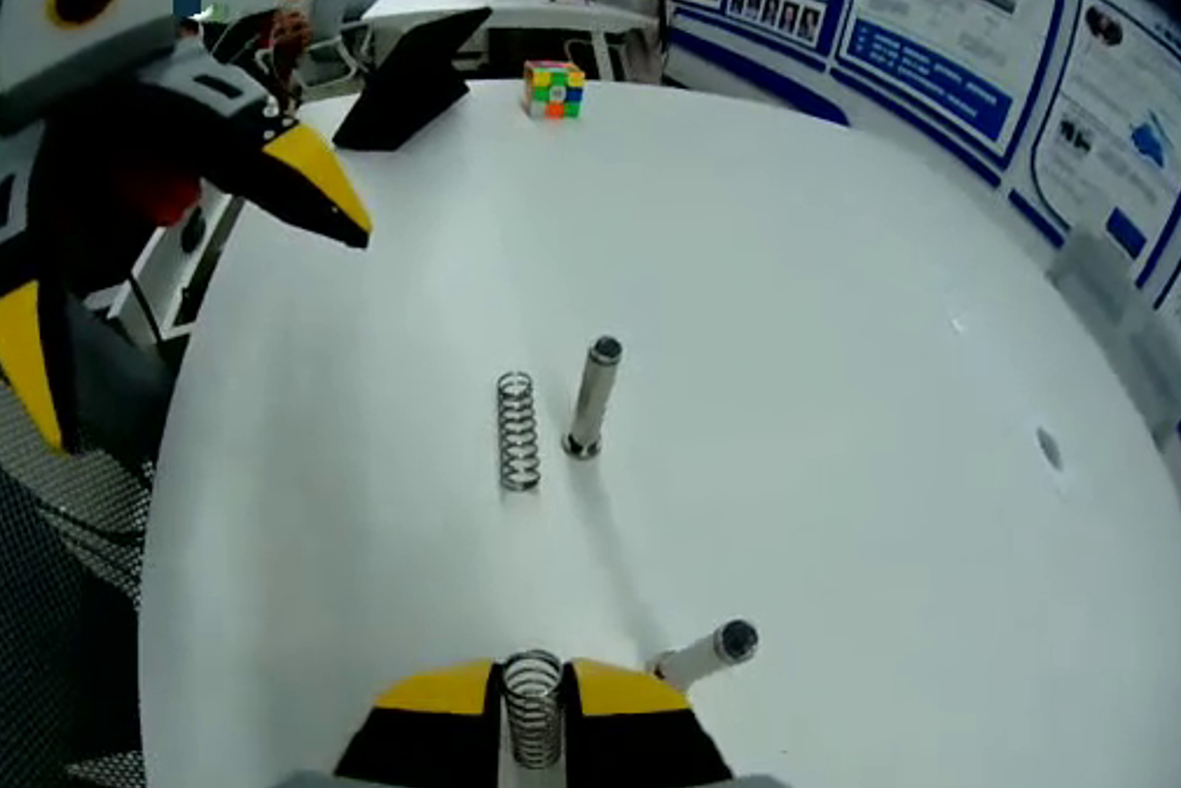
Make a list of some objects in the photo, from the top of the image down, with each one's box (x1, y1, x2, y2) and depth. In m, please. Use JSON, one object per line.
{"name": "colorful puzzle cube", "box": [524, 61, 587, 119], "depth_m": 0.430}
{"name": "metal pin", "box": [564, 337, 622, 458], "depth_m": 0.196}
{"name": "metal pin", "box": [648, 620, 758, 690], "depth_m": 0.106}

